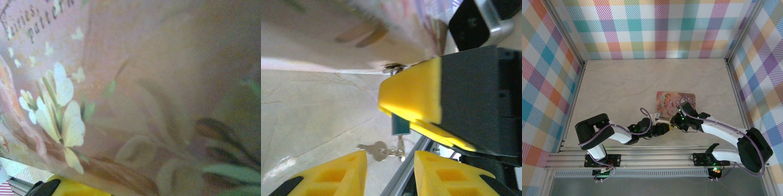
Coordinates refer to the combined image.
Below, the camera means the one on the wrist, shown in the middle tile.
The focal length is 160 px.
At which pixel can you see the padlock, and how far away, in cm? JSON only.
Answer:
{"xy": [399, 123], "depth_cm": 10.1}

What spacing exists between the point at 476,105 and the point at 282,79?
0.368 ft

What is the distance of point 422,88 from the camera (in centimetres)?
8.5

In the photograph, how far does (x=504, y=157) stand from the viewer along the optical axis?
92 mm

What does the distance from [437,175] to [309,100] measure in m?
0.095

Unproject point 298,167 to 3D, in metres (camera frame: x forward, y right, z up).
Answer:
(0.104, -0.060, -0.045)

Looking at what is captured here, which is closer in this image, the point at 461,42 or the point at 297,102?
the point at 297,102

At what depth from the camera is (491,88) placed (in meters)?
0.081

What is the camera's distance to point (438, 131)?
0.088 meters

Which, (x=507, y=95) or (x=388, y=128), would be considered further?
(x=388, y=128)

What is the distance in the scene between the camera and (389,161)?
214mm

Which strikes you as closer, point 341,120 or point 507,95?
point 507,95

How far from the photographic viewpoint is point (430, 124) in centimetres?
8.1

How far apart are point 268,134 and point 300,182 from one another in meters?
0.047

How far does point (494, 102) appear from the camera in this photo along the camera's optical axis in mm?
80

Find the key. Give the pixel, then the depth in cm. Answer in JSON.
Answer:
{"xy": [375, 149], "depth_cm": 18.4}

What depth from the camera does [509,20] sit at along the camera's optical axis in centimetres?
11.4

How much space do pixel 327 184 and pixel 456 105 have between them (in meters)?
0.068

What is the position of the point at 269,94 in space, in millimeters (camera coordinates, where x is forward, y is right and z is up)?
(91, -69, 2)
